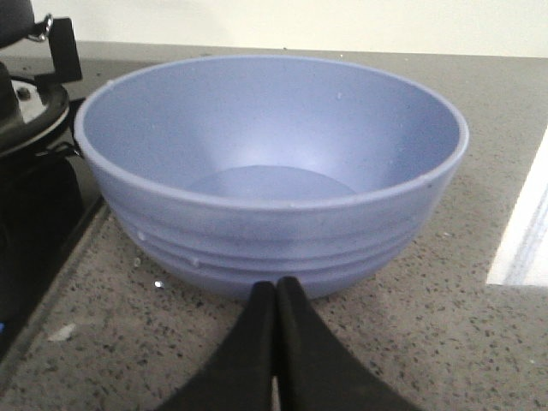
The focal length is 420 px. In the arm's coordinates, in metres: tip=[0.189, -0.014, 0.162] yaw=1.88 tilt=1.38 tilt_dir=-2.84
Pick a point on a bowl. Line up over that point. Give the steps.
Bowl: at (248, 169)
Going straight down, the gripper lands at: (277, 407)
Gap right in the picture ≈ -0.015 m
Gap up in the picture ≈ 0.138 m
Picture right, in the arm's axes = (cos(yaw), sin(yaw)) = (cos(1.88), sin(1.88)) = (-0.304, 0.953)
Picture up, in the arm's axes = (-sin(yaw), cos(yaw)) = (-0.953, -0.304)
Move = gap right × picture right + gap up × picture up = -0.015 × (-0.304, 0.953) + 0.138 × (-0.953, -0.304) = (-0.127, -0.056) m
New position = tip + move = (0.189, -0.014) + (-0.127, -0.056) = (0.062, -0.070) m
Length of the move = √((-0.127)² + (-0.056)²) = 0.139 m
Lined up already (within 0.02 m)? 0.139 ≥ 0.02, so no
